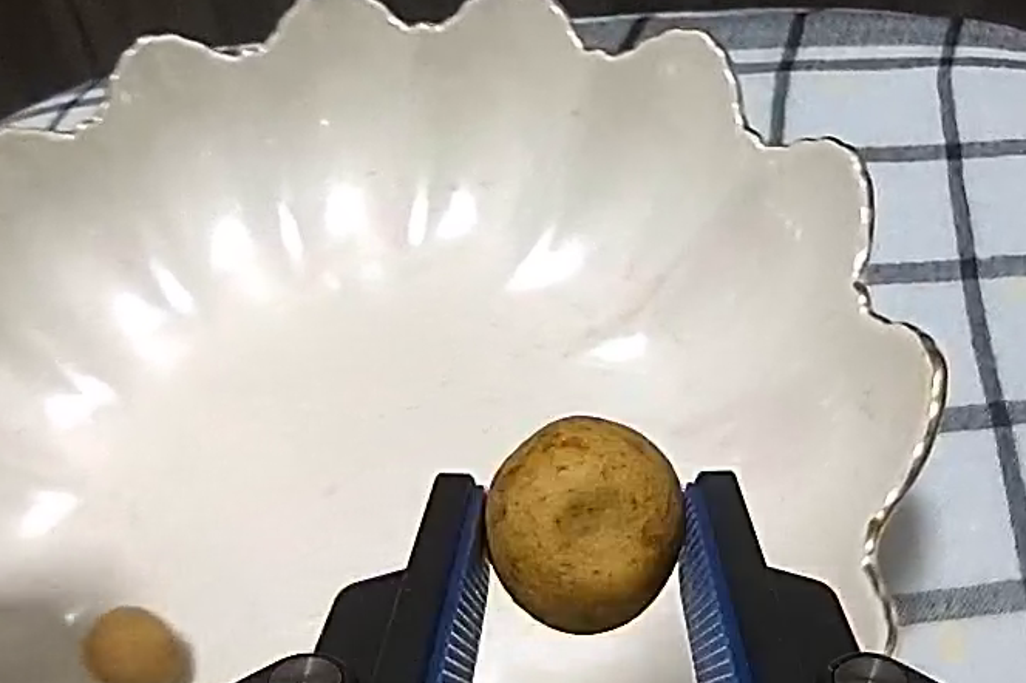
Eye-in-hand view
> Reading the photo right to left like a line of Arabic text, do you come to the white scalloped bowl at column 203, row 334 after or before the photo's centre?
after
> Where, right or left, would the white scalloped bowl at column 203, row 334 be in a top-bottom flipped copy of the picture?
left
